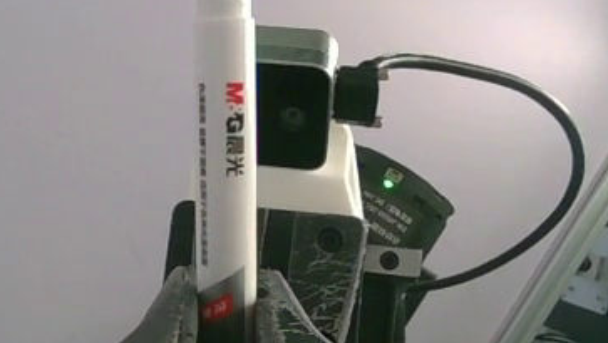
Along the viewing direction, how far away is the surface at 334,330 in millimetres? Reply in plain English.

Close to 206 millimeters.

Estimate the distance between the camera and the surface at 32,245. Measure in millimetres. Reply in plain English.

Approximately 838 millimeters.

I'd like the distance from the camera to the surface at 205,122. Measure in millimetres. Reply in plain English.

Somewhere near 112 millimeters.

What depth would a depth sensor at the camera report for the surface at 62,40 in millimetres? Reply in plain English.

848 millimeters.

